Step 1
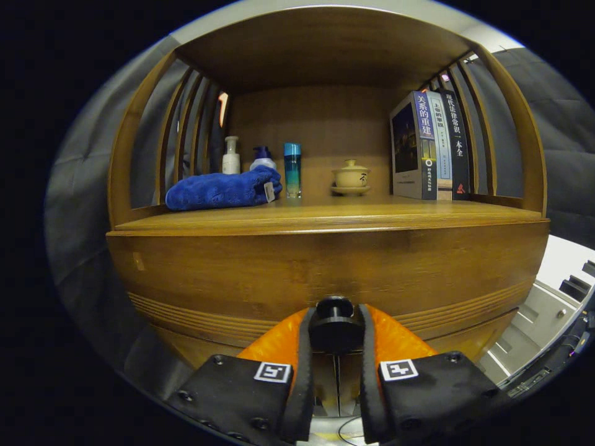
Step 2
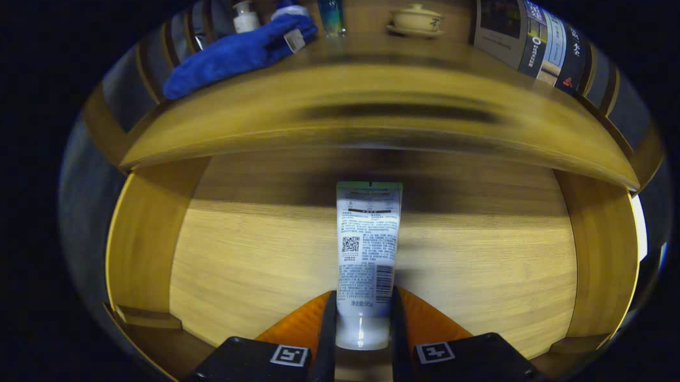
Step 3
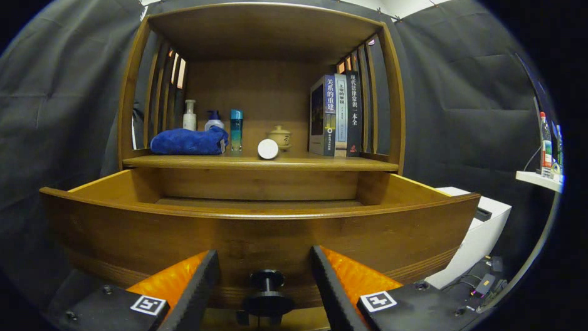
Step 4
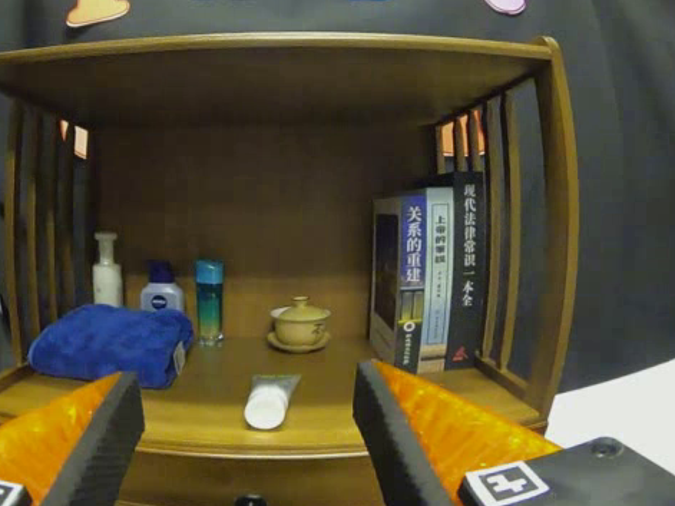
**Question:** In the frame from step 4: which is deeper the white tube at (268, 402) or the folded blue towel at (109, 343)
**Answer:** the folded blue towel

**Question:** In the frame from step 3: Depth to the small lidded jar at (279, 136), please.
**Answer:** around 611 mm

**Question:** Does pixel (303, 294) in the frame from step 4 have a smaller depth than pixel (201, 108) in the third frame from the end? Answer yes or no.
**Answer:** no

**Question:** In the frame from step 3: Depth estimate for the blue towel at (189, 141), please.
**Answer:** around 417 mm

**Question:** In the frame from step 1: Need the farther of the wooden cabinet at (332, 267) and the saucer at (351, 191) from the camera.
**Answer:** the saucer

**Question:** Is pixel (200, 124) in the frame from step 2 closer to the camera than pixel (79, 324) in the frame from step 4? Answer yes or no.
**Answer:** yes

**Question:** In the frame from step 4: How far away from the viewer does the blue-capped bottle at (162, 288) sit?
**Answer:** around 665 mm

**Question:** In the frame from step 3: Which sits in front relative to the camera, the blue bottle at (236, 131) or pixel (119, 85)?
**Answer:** the blue bottle at (236, 131)

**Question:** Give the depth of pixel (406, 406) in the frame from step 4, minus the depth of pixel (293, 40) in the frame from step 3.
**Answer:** -373 mm

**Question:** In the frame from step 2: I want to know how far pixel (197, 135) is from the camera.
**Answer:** around 127 mm

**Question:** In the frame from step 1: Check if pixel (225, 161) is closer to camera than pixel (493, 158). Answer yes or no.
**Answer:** no

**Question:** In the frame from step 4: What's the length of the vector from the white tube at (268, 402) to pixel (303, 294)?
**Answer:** around 337 mm

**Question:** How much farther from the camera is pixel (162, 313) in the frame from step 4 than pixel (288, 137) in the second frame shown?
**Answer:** 498 mm

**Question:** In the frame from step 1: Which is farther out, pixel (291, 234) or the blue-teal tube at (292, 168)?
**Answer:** the blue-teal tube at (292, 168)

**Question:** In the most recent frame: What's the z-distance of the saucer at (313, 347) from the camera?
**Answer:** around 658 mm

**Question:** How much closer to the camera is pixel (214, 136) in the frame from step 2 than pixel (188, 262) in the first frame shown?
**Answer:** 58 mm

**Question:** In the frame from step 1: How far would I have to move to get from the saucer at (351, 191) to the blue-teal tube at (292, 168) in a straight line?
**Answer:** around 158 mm

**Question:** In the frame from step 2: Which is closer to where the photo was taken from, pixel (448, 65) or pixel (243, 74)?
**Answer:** pixel (448, 65)

